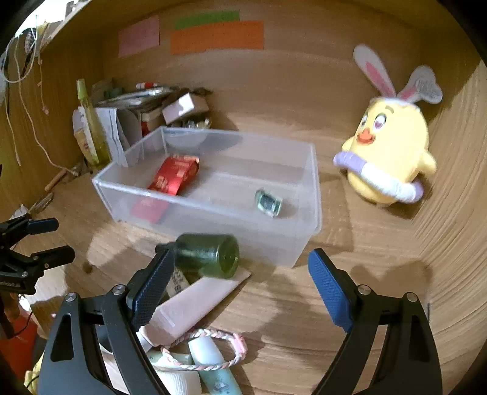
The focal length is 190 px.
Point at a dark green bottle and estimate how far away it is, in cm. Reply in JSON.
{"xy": [212, 255], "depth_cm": 14.9}
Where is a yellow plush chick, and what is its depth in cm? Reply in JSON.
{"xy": [391, 139], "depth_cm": 18.1}
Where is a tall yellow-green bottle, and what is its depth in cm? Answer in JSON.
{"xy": [102, 159], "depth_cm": 33.8}
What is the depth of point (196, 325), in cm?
14.3
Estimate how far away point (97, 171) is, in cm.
33.8
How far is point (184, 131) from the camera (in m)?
0.284
